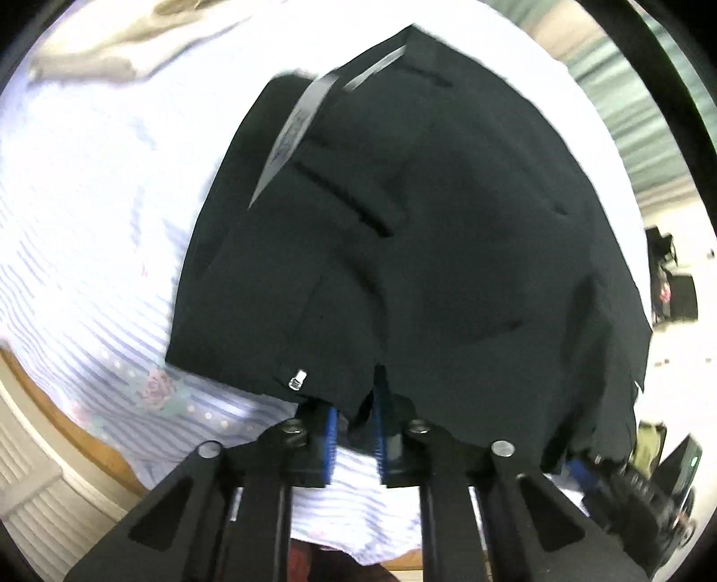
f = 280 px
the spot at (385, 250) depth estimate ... 5.5 in
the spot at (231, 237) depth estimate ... 4.4 in
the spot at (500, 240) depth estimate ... 6.0 in
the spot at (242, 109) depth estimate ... 5.6 in
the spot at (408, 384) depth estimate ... 5.7 in
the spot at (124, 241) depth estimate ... 4.4 in
